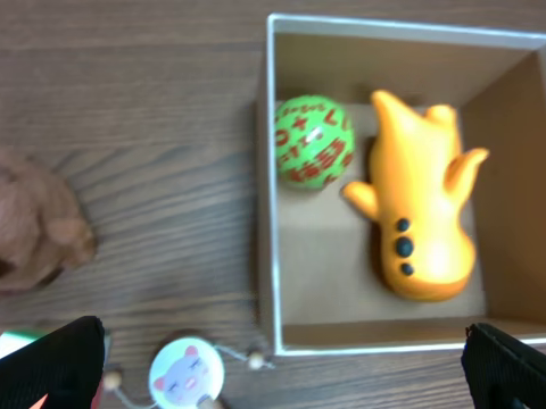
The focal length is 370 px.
- Viewed from the camera, which direction does the brown plush animal move if it trades places with the yellow toy: left or right?
(1) left (2) right
- 2
- To push the yellow toy toward the brown plush animal, which side of the yellow toy does my hand go on, right or left, from the camera's view?
(1) left (2) right
- 2
